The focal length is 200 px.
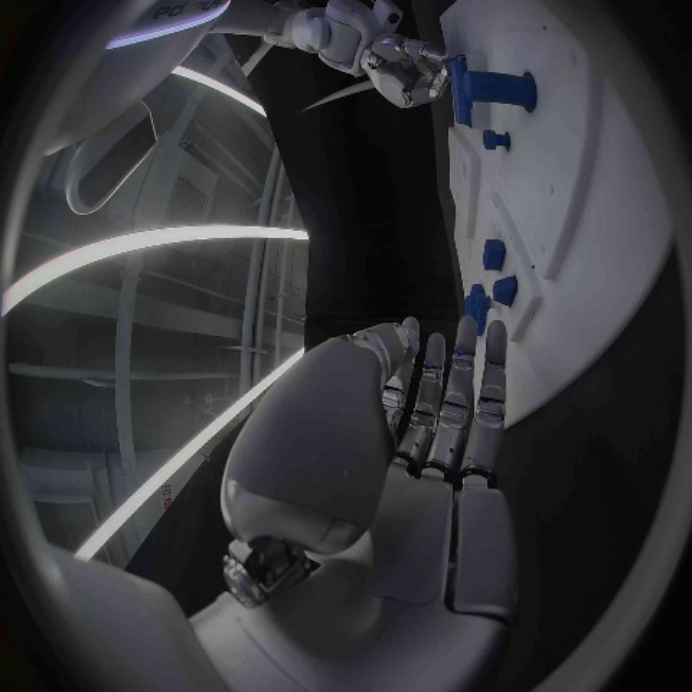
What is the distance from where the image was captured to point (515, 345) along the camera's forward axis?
137mm

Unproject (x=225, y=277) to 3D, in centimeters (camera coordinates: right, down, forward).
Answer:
(-152.7, -70.1, 209.8)

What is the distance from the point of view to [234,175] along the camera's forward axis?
206.1cm

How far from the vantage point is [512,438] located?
0.135 meters

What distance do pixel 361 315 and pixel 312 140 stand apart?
1021 millimetres

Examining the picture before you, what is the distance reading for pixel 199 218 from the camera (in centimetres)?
178.0

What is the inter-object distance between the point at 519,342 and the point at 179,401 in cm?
281.6

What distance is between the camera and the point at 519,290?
11.2 cm

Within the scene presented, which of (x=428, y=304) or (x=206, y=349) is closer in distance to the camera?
(x=428, y=304)

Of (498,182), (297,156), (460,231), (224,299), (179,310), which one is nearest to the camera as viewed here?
(498,182)

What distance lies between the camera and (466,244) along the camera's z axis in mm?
274

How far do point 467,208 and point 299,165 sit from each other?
4.606ft

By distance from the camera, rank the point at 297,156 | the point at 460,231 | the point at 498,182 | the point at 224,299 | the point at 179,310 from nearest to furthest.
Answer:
the point at 498,182 → the point at 460,231 → the point at 297,156 → the point at 179,310 → the point at 224,299

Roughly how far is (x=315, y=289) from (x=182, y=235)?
114.1cm

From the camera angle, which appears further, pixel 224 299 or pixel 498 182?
pixel 224 299

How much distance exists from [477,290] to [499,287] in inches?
4.17

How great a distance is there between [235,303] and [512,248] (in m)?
2.541

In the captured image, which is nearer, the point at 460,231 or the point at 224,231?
the point at 460,231

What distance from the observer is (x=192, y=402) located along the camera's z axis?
1.934 metres

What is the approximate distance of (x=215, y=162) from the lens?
70.92 inches

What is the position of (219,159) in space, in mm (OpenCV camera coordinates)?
(-1748, -2059, 1842)

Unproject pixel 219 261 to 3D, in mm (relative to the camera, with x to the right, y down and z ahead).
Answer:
(-1582, -850, 2018)

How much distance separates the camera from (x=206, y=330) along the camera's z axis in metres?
1.818
